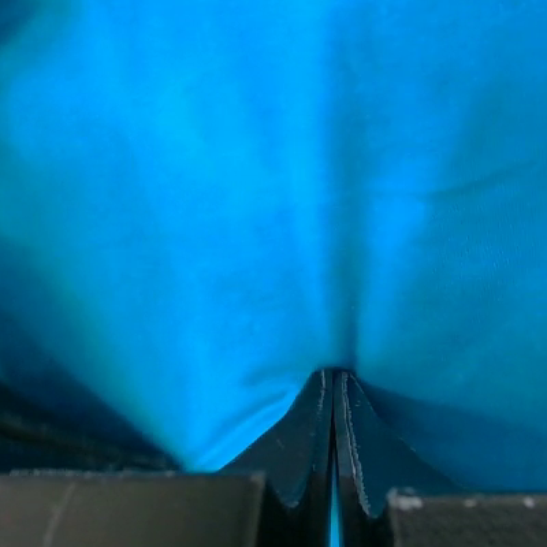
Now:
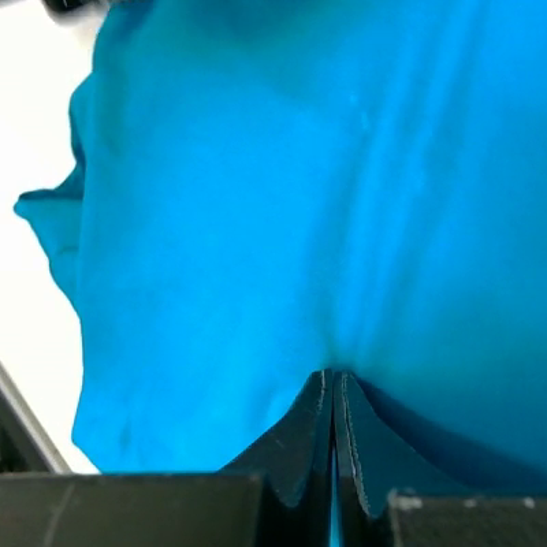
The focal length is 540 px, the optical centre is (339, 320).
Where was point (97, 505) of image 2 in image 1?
on the gripper
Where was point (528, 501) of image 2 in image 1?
on the gripper
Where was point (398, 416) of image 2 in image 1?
moved
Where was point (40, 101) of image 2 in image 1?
out of view
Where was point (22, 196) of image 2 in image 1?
out of view
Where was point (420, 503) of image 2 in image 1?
on the gripper
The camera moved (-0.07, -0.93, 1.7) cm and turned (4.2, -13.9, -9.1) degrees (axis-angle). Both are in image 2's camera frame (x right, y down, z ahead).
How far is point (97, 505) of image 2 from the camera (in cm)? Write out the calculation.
Match in image 1: it moves with the camera, so can't triangulate
Depth ~ 3.3 cm
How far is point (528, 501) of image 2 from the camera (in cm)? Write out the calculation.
Match in image 1: it moves with the camera, so can't triangulate
Depth ~ 3.3 cm
